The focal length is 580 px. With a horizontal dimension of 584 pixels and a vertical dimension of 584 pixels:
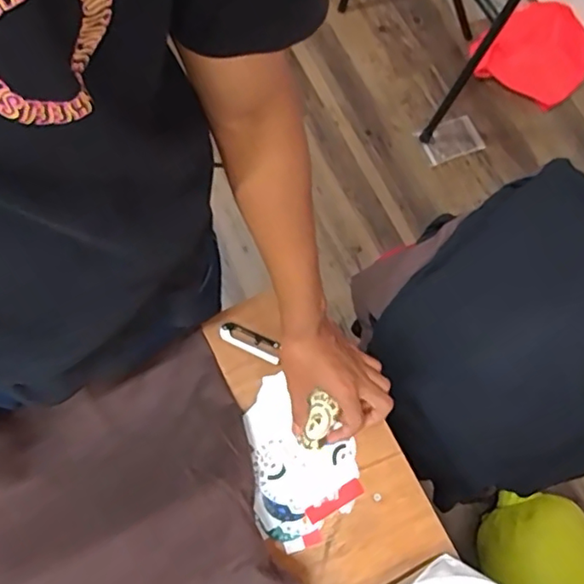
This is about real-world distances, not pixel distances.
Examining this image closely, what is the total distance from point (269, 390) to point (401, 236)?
1.042 meters

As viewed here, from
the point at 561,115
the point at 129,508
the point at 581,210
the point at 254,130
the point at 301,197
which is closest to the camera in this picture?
the point at 254,130

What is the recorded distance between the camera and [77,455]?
0.664 meters

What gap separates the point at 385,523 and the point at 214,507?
20.0 centimetres

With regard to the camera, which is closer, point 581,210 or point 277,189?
point 277,189

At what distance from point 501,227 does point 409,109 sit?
98.2cm

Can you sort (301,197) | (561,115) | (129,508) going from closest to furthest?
(301,197) < (129,508) < (561,115)

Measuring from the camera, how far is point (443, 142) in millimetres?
1763

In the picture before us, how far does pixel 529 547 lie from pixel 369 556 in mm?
788

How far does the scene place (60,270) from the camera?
0.393 m

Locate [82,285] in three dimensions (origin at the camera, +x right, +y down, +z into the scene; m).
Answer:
(-0.152, -0.004, 0.425)

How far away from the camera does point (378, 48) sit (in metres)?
1.886

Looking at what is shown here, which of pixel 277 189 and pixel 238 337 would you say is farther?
pixel 238 337

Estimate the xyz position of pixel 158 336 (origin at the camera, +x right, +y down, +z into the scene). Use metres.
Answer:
(-0.132, 0.045, 0.581)

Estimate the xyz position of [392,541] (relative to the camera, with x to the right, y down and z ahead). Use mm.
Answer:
(112, 276, 643)

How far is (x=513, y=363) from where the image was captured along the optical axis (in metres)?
0.852

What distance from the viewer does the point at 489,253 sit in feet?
2.951

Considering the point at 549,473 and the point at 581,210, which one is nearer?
the point at 549,473

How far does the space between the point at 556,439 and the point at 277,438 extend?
421 mm

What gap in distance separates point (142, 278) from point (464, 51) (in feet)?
5.748

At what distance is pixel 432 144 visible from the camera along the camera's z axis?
1.739 metres

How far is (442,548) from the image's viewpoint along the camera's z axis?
64.0 centimetres

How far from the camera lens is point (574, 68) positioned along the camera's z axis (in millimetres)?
1851
